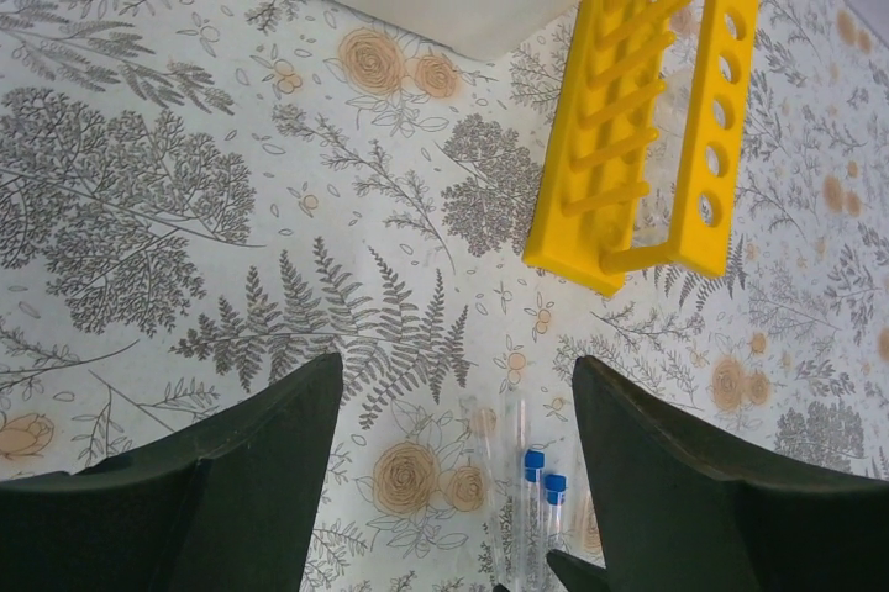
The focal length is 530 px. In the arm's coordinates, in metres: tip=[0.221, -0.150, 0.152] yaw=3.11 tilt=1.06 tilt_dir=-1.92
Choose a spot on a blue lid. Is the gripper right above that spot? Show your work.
Blue lid: pixel (535, 456)
Going straight down, the gripper lands at: (325, 363)
Error right in the picture ≈ 0.129 m
Error up in the picture ≈ -0.058 m
Picture right, in the arm's axes = (cos(yaw), sin(yaw)) = (cos(3.11), sin(3.11)) = (-1.000, 0.032)
Picture up, in the arm's axes = (-sin(yaw), cos(yaw)) = (-0.032, -1.000)
Move = error right × picture right + error up × picture up = 0.129 × (-1.000, 0.032) + (-0.058) × (-0.032, -1.000) = (-0.127, 0.062) m
New position = tip + move = (0.221, -0.150) + (-0.127, 0.062) = (0.094, -0.088) m
Length of the move = √((-0.127)² + 0.062²) = 0.141 m
Lined up (within 0.02 m)? 0.141 ≥ 0.02, so no
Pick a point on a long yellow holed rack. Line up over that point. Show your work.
Long yellow holed rack: pixel (593, 185)
Going straight down, the gripper lands at: (325, 363)
Error right in the picture ≈ 0.174 m
Error up in the picture ≈ 0.120 m
Picture right, in the arm's axes = (cos(yaw), sin(yaw)) = (cos(3.11), sin(3.11)) = (-1.000, 0.032)
Picture up, in the arm's axes = (-sin(yaw), cos(yaw)) = (-0.032, -1.000)
Move = error right × picture right + error up × picture up = 0.174 × (-1.000, 0.032) + 0.120 × (-0.032, -1.000) = (-0.178, -0.114) m
New position = tip + move = (0.221, -0.150) + (-0.178, -0.114) = (0.043, -0.264) m
Length of the move = √((-0.178)² + (-0.114)²) = 0.211 m
Lined up to begin with (within 0.02 m)? 0.211 ≥ 0.02, so no
